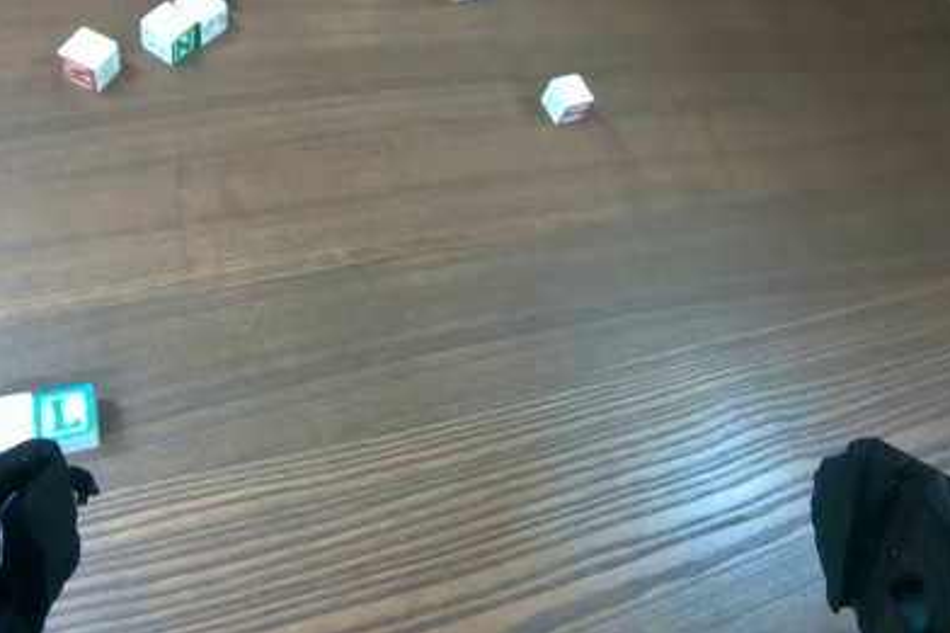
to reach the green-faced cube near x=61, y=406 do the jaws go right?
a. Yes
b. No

b

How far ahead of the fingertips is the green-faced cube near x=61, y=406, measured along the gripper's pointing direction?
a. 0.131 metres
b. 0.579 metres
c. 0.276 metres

c

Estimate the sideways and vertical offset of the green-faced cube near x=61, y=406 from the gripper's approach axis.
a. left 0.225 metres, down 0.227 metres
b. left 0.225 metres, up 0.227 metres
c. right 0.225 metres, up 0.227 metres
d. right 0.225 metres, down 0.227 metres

a

